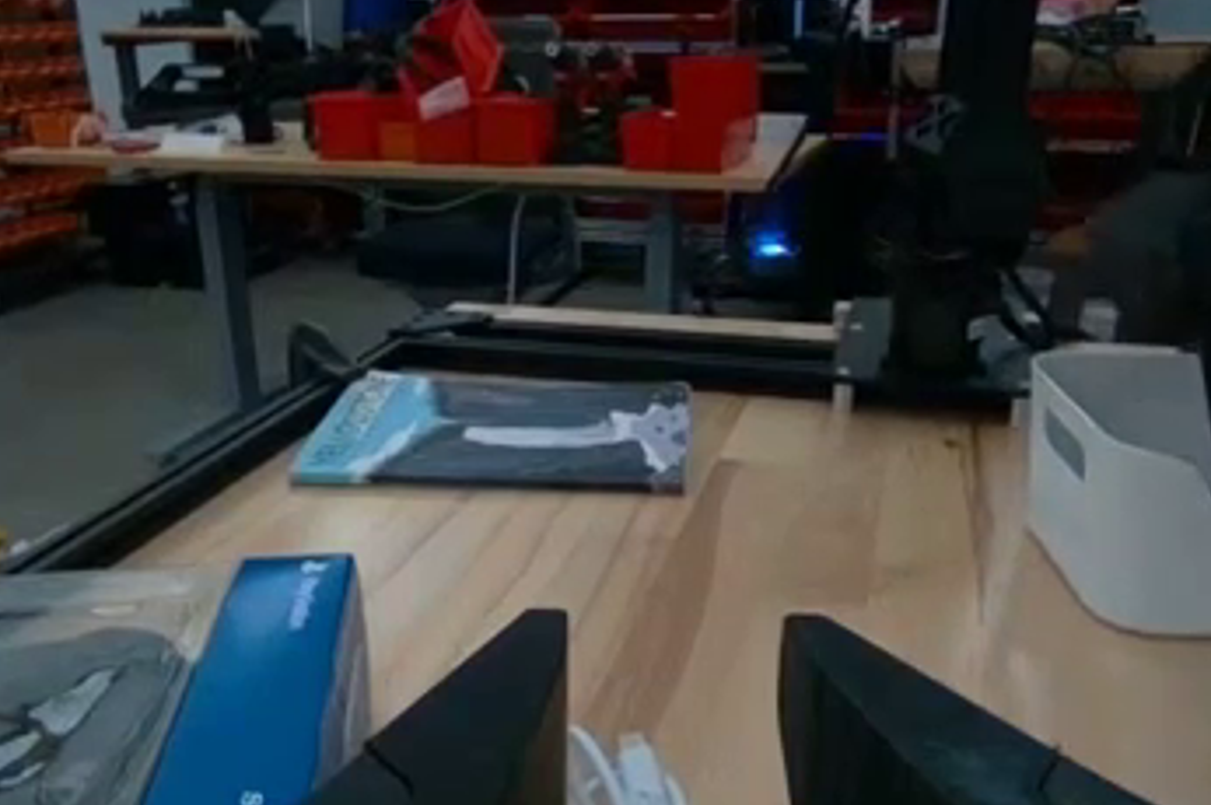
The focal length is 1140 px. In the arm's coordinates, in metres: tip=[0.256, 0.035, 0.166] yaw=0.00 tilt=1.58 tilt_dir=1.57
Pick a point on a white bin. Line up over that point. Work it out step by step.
White bin: at (1184, 568)
Where the gripper would land: below the picture
Gap right in the picture ≈ 0.228 m
Gap up in the picture ≈ 0.316 m
Picture right, in the arm's axes = (cos(yaw), sin(yaw)) = (cos(0.00), sin(0.00)) = (1.000, 0.000)
Picture up, in the arm's axes = (-sin(yaw), cos(yaw)) = (0.000, 1.000)
Move = gap right × picture right + gap up × picture up = 0.228 × (1.000, 0.000) + 0.316 × (0.000, 1.000) = (0.228, 0.316) m
New position = tip + move = (0.256, 0.035) + (0.228, 0.316) = (0.484, 0.351) m
Length of the move = √(0.228² + 0.316²) = 0.390 m
Lined up before moving (within 0.02 m)? 0.390 ≥ 0.02, so no
